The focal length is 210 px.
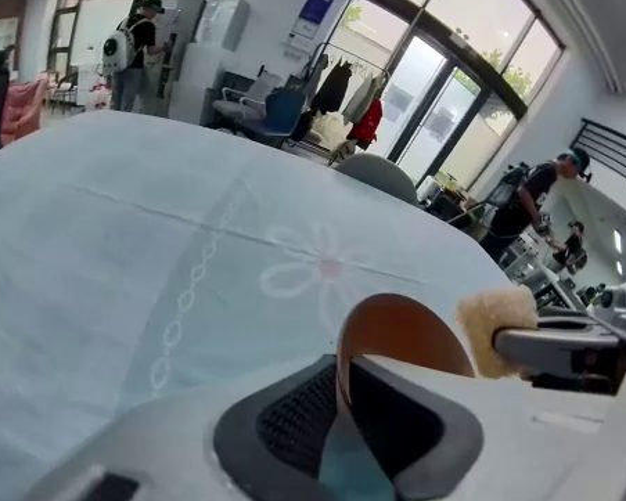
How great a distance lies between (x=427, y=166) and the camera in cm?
319.2

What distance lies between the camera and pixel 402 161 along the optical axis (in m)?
3.194

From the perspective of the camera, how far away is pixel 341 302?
0.199 m

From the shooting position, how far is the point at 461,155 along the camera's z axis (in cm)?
296.9

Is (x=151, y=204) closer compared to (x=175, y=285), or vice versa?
(x=175, y=285)

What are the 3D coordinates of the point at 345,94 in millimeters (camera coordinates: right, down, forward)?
(390, -2170, 2486)

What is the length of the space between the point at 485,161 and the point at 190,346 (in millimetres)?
4661

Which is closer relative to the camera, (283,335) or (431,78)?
(283,335)

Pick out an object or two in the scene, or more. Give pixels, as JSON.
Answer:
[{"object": "round brown wooden bowl", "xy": [406, 335]}]

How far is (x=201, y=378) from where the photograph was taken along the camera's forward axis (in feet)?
0.374

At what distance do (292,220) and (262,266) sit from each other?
3.62 inches

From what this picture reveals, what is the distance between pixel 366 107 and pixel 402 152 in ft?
3.804

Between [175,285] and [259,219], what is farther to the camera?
[259,219]

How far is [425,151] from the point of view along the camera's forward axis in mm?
3031

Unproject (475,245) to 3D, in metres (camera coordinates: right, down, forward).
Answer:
(0.513, -0.017, 0.543)

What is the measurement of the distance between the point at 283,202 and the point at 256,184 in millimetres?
53

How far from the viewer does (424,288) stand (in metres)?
0.265

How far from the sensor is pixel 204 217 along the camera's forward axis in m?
0.216
